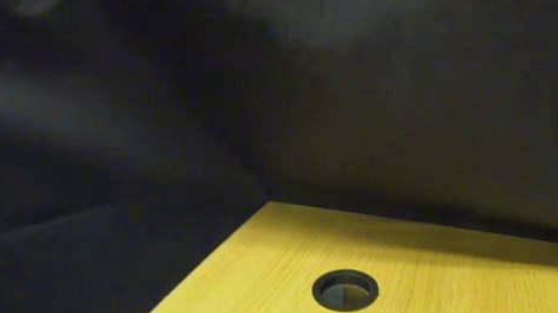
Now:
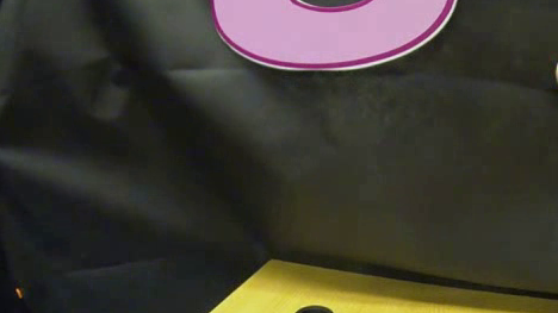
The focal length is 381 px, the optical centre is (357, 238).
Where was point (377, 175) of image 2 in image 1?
[465, 47]
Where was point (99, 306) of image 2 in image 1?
[38, 280]
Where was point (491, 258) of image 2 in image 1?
out of view
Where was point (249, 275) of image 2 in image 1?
[239, 224]
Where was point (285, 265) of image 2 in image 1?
[291, 209]
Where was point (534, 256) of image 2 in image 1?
out of view
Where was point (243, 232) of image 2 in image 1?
[229, 159]
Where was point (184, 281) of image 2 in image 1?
[144, 238]
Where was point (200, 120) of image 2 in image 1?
out of view
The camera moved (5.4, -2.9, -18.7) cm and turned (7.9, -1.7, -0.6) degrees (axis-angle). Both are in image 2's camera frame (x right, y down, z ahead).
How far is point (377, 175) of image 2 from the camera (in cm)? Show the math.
In image 1: (465, 47)
Lens distortion: too large to triangulate
Depth ≈ 40.9 cm
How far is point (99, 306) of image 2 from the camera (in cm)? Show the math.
In image 1: (38, 280)
Lens distortion: too large to triangulate
Depth ≈ 53.8 cm
